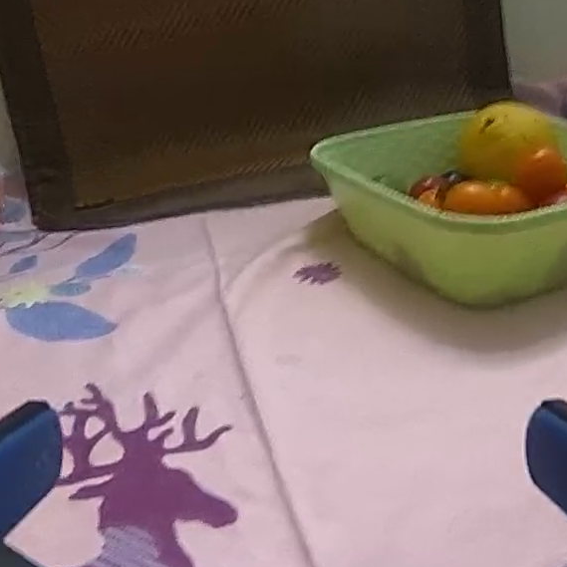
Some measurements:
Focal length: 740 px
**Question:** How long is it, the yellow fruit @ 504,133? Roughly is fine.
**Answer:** Maybe 6 cm.

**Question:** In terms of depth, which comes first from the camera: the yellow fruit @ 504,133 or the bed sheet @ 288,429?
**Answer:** Pretty sure it's the bed sheet.

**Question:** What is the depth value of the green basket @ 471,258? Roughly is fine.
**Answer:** About 34 cm.

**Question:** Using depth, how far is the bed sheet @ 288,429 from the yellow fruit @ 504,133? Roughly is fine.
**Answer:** I'd say 25 cm.

